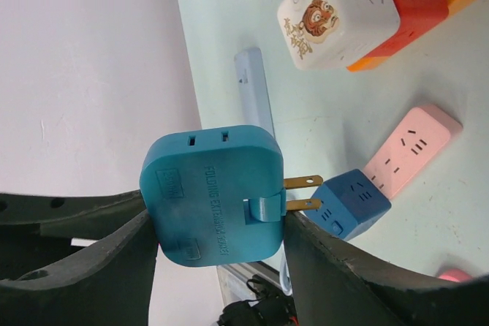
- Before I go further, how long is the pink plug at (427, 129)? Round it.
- 10 cm.
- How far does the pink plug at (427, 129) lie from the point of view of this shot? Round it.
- 29 cm.
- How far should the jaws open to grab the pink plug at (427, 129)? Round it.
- 4 cm.
